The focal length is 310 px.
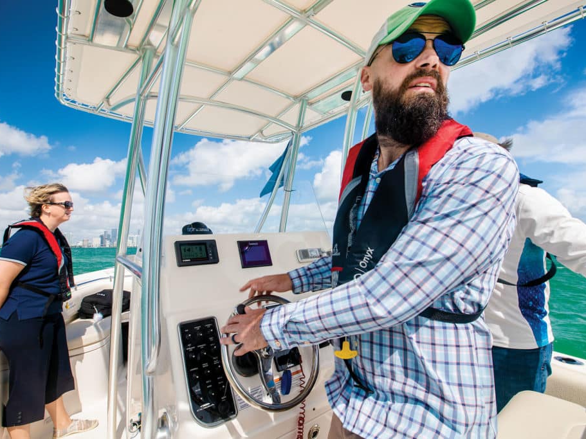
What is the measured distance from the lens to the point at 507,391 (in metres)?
1.51

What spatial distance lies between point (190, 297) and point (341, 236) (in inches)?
29.3

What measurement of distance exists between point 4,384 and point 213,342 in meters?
1.84

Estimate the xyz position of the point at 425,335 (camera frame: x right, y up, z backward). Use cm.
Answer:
(31, -27, -73)

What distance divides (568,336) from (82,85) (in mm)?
12642

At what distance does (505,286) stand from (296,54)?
1896mm

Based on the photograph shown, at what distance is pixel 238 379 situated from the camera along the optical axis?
1.14 m

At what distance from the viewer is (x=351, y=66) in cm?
238

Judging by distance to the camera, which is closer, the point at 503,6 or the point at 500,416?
the point at 500,416

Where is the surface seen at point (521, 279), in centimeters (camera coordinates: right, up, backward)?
(102, -27, -144)

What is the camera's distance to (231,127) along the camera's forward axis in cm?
334

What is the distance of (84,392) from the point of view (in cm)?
261

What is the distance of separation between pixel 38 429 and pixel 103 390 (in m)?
0.51

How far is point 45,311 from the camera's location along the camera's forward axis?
2102 mm

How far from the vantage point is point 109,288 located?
360 cm

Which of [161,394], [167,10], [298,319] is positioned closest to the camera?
[298,319]

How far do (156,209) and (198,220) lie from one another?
2.73 ft

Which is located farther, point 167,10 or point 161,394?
point 167,10

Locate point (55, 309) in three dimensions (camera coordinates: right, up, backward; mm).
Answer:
(-1761, -668, -2226)

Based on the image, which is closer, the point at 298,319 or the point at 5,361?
the point at 298,319

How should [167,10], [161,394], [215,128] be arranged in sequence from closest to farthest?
1. [161,394]
2. [167,10]
3. [215,128]

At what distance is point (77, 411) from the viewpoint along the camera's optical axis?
2534 millimetres

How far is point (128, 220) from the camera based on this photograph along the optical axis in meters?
1.61
